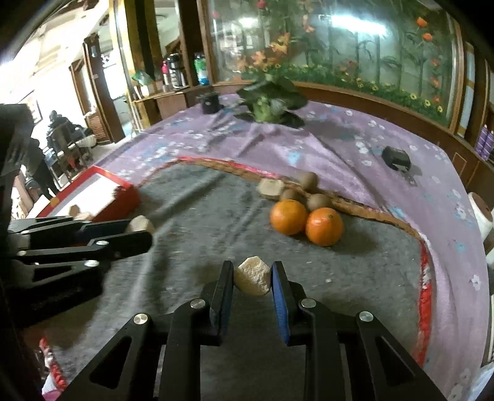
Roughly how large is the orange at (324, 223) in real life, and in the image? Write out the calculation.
True size: about 3.4 cm
Edge pixels: (324, 207), (324, 246)
Apparent size = 246 - 207 = 39 px
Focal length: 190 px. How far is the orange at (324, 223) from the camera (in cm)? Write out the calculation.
Distance from the camera = focal length * true size / apparent size = 190 * 3.4 / 39 = 16.6 cm
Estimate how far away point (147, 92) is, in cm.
145.5
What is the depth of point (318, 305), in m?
0.073
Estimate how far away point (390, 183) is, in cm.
22.8
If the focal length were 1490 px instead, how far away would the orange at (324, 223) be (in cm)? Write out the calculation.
Distance from the camera = focal length * true size / apparent size = 1490 * 3.4 / 39 = 129.9 cm
